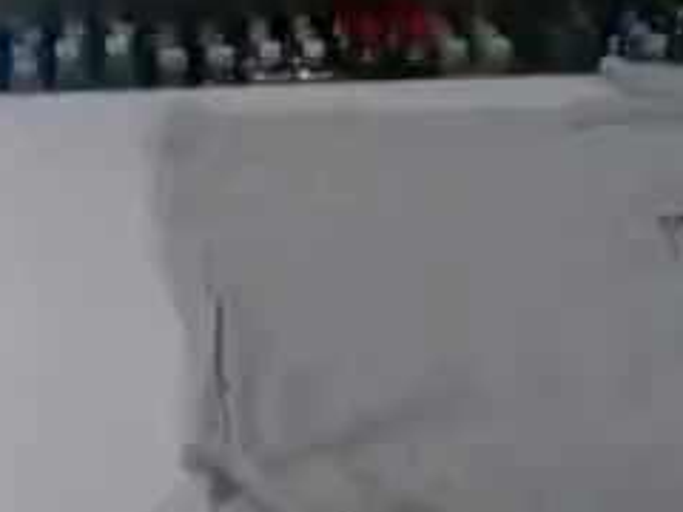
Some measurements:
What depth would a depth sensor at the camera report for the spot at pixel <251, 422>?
about 0.361 metres
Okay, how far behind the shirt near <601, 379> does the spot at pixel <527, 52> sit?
about 1.141 metres
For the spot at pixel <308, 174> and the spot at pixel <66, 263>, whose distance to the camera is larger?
the spot at pixel <308, 174>
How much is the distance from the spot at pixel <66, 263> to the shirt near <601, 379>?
about 0.259 metres
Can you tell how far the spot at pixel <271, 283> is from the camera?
about 0.451 metres
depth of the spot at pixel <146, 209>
about 0.515 metres
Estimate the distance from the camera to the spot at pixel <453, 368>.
about 0.397 metres
